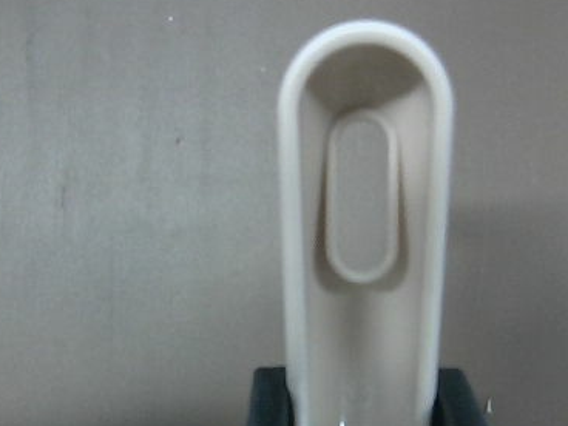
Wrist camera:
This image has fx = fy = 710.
- What's the range from the camera to the point at column 536, row 243? I need it in millimetres. Just the number.
= 216
- Please report the distance between the lens and the point at column 432, row 229. I need it in millimetres. Just the number.
= 159
- distance the point at column 206, row 371 and the point at column 432, row 229
I need it in millimetres. Just the number.
= 100
